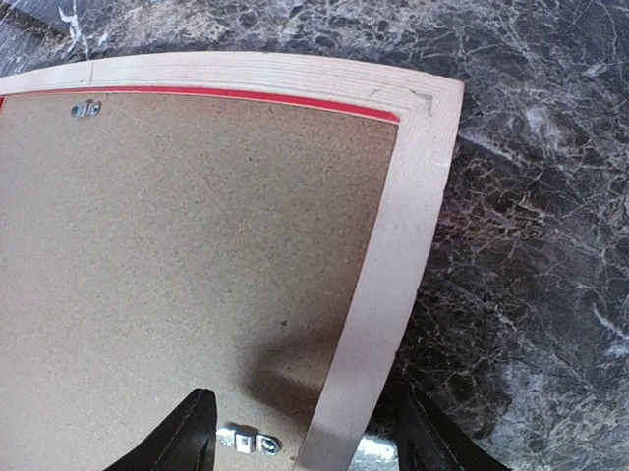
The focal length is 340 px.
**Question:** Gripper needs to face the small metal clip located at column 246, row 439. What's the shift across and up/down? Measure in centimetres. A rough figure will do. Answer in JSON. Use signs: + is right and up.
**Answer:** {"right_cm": -2, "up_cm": -2}

